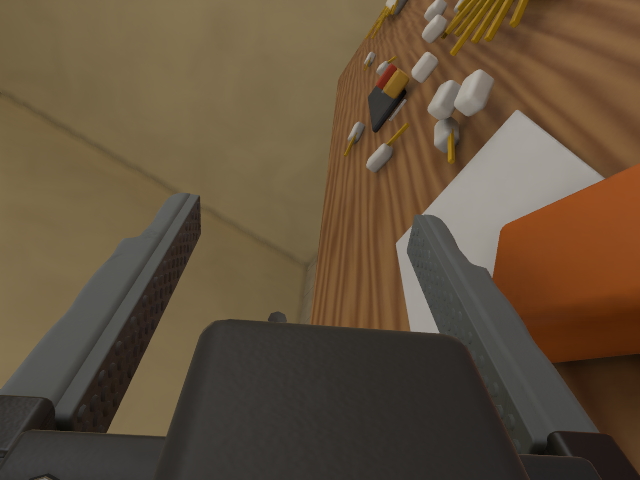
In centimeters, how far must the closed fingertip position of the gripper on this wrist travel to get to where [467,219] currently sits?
12.3

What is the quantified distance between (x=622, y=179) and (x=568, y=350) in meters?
0.056

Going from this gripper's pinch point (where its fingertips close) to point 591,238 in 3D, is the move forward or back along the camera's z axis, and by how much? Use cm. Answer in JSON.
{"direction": "back", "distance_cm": 3.7}

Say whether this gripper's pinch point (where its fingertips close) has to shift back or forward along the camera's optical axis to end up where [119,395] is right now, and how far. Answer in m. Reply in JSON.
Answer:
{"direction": "back", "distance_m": 0.075}

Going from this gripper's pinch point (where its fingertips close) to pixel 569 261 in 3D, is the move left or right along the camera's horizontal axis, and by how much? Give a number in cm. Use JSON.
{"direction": "right", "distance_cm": 8.2}

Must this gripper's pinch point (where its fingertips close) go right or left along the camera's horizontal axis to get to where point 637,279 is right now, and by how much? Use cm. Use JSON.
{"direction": "right", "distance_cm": 8.6}

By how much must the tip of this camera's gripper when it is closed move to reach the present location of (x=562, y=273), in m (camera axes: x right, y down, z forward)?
(0.080, 0.016, -0.034)

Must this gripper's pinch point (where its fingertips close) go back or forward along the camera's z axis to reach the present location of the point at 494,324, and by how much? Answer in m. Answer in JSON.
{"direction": "back", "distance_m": 0.061}

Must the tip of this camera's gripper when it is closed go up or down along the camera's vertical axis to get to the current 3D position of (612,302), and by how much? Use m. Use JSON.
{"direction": "down", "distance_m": 0.023}

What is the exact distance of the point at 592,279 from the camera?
0.407 ft

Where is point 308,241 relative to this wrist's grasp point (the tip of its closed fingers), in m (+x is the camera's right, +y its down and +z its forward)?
(-0.082, 0.017, 3.119)

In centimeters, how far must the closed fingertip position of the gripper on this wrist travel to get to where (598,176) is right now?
12.2

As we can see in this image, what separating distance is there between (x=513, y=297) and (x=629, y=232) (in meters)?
0.040

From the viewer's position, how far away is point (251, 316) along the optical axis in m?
2.652

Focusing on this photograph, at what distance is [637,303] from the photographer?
0.365ft

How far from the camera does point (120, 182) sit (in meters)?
2.868

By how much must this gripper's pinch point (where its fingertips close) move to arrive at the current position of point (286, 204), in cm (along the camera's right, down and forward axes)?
(-23.6, -24.9, 296.9)

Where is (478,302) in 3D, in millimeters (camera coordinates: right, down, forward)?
(42, 17, 116)

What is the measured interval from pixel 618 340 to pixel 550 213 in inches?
1.85

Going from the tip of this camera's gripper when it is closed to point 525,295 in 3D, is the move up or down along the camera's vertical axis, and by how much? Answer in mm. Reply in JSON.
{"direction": "down", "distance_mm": 24}
